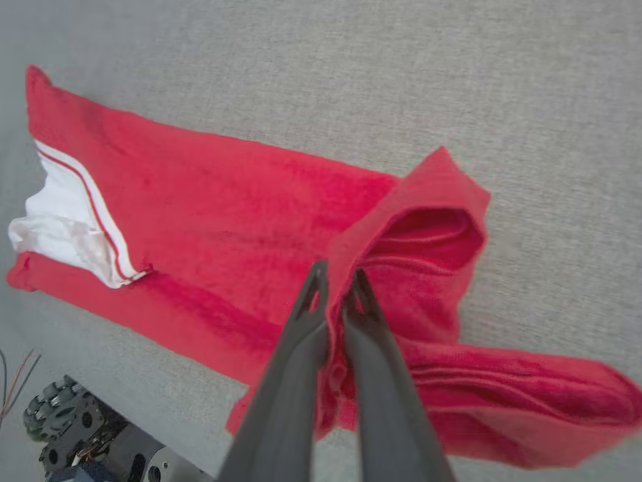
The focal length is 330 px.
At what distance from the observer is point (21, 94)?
32.6cm

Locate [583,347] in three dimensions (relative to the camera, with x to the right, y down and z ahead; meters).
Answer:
(0.117, 0.048, 0.143)

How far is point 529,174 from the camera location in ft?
0.52

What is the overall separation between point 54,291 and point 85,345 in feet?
0.16

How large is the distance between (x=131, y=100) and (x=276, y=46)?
0.13m

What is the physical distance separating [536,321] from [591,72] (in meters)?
0.12

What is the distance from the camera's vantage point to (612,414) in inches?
5.20

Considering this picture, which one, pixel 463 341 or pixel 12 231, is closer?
pixel 463 341

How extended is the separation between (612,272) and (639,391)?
51 millimetres

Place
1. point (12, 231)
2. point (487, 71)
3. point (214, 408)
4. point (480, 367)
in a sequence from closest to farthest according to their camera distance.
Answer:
1. point (480, 367)
2. point (487, 71)
3. point (214, 408)
4. point (12, 231)

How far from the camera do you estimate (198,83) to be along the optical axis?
9.33 inches

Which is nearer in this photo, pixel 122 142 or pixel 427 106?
pixel 427 106

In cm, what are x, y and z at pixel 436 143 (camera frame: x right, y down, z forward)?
(6.1, -5.2, 17.4)

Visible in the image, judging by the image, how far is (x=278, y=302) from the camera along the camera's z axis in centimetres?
18.7

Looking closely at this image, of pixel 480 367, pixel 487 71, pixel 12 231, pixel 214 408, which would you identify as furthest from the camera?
pixel 12 231

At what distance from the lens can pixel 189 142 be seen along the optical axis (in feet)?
0.72

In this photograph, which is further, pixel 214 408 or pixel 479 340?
pixel 214 408

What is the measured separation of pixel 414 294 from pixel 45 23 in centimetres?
45.4

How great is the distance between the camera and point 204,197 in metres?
0.21

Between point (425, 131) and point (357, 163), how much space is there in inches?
1.58

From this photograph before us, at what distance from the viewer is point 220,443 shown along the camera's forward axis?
214mm

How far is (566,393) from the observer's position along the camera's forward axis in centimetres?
13.0

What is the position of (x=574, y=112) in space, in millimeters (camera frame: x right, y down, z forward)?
(122, -62, 155)
